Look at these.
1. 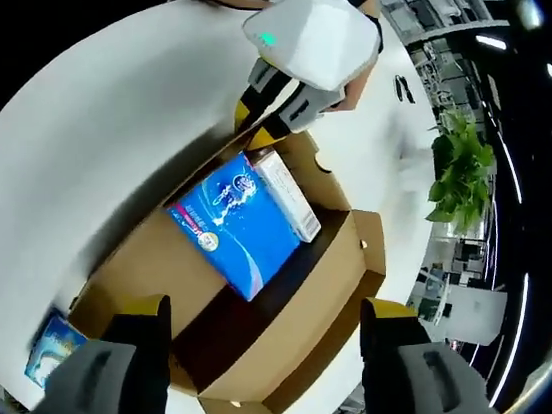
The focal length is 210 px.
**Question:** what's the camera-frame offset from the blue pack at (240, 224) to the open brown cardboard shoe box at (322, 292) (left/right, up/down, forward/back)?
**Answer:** right 10.0 cm, then down 9.1 cm, then forward 3.5 cm

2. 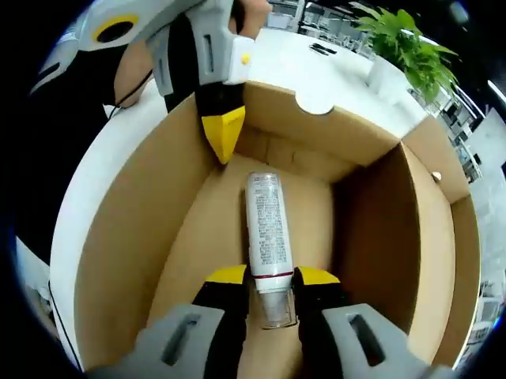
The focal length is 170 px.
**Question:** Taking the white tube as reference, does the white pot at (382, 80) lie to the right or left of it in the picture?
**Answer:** right

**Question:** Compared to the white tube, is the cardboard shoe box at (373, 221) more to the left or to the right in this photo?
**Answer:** right

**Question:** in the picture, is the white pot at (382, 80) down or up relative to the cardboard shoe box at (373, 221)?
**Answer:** up

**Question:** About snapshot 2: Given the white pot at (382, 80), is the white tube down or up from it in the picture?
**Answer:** down

